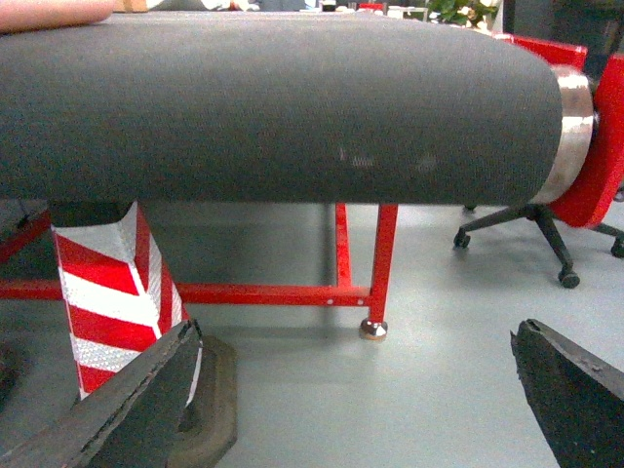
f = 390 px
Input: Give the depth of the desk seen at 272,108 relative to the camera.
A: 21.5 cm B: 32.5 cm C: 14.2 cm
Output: A
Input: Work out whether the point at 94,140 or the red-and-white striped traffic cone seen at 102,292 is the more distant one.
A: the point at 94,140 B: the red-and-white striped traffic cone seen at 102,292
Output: B
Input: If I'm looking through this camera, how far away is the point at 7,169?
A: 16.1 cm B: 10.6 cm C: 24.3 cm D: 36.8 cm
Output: C
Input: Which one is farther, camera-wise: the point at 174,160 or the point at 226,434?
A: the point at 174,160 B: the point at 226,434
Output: B
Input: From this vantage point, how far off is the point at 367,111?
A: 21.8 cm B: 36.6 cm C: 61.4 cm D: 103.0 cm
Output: A
